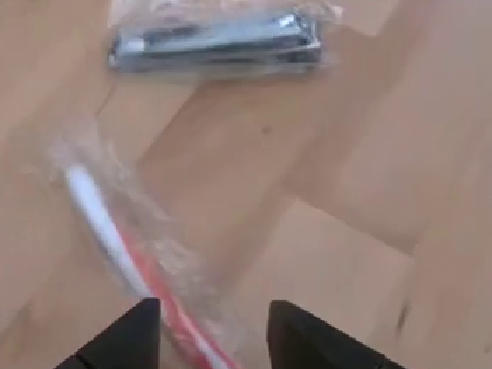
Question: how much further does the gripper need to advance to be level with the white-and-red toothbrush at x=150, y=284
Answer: Around 2.8cm to go.

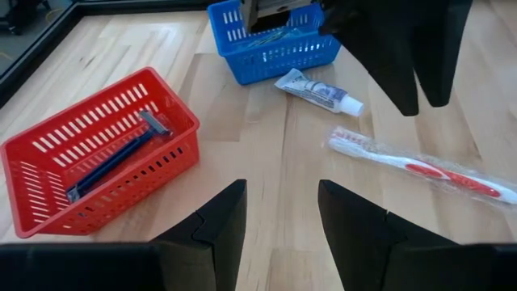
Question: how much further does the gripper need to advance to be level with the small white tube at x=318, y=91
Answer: Around 18.7cm to go.

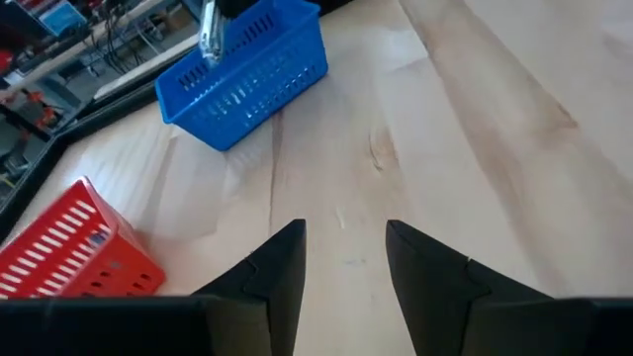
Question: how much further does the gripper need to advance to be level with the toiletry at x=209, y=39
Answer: Around 17.1cm to go.

